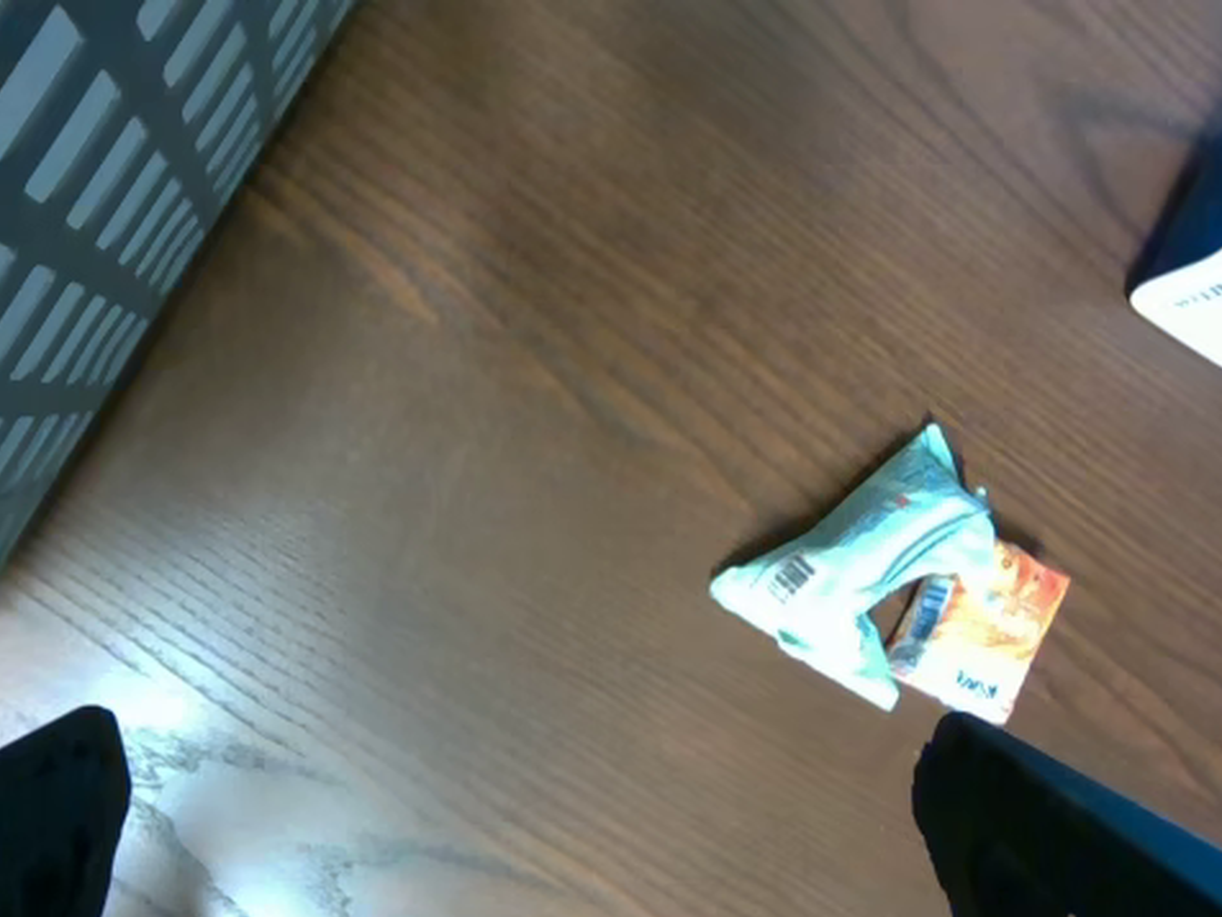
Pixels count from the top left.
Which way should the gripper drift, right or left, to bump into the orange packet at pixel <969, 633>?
right
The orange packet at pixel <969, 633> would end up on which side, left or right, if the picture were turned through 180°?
left
